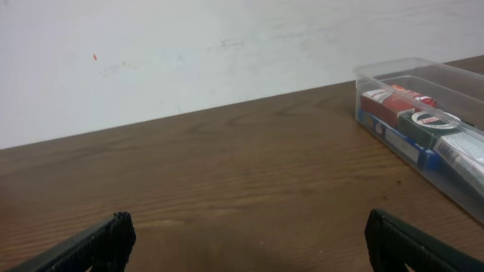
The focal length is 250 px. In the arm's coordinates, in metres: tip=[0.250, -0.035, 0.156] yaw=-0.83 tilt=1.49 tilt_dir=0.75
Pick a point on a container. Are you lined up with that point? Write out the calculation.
Container: pixel (444, 125)
Where the gripper would land, going straight down: below the image
Gap right in the image ≈ 0.256 m
Gap up in the image ≈ 0.221 m
Image right, in the arm's axes = (cos(yaw), sin(yaw)) = (cos(-0.83), sin(-0.83)) = (0.675, -0.738)
Image up, in the arm's axes = (-sin(yaw), cos(yaw)) = (0.738, 0.675)
Move = gap right × image right + gap up × image up = 0.256 × (0.675, -0.738) + 0.221 × (0.738, 0.675) = (0.336, -0.040) m
Goal = tip + move = (0.250, -0.035) + (0.336, -0.040) = (0.586, -0.075) m
Distance to move = √(0.336² + (-0.040)²) = 0.338 m
Lined up (within 0.02 m)? 0.338 ≥ 0.02, so no
